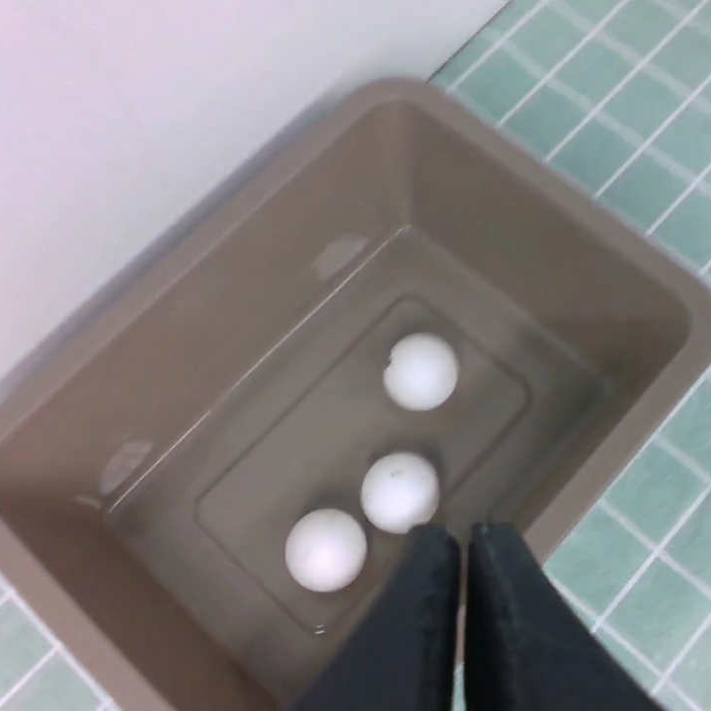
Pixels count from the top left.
### Across, is the table tennis ball near (x=325, y=549) bigger than 2.1 cm? Write 1 for yes and 0 for no.
1

### From this vantage point, how far off is the table tennis ball near (x=325, y=549)? Give it in cm.
42.7 cm

